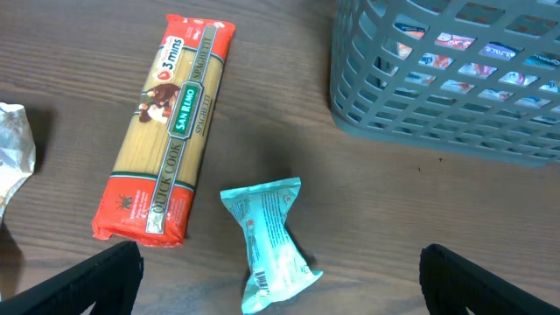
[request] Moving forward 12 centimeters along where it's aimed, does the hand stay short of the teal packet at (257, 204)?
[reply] Yes.
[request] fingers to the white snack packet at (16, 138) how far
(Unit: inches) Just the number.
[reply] 12.5
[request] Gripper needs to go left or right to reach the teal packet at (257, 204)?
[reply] left
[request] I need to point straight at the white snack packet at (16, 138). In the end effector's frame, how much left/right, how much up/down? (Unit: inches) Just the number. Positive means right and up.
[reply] -10.2, -1.2
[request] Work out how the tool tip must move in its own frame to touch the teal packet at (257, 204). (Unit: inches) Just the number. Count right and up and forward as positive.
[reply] -0.9, -3.6, 6.3
